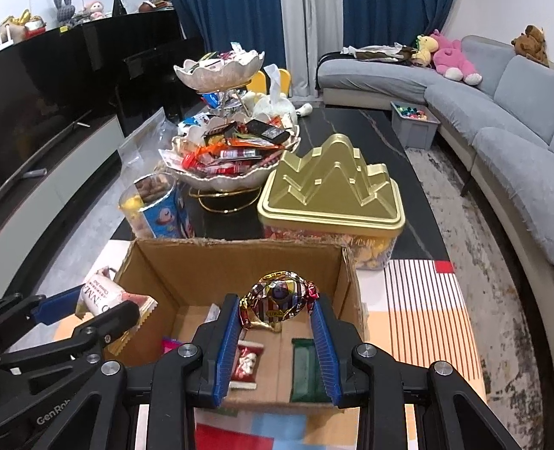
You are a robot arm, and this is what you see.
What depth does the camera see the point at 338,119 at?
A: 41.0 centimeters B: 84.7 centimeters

B

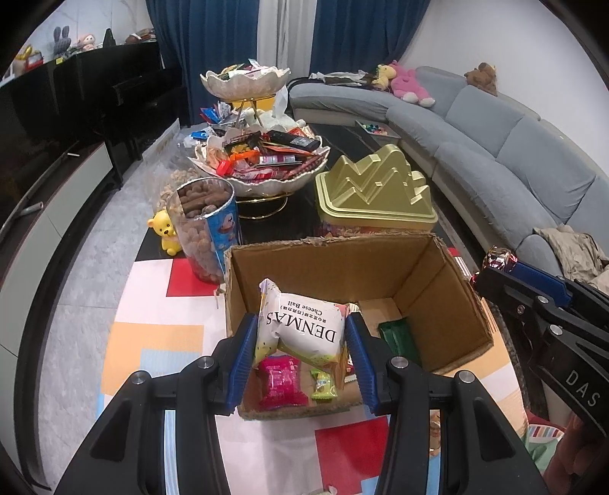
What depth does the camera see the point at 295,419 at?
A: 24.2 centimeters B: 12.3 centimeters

A

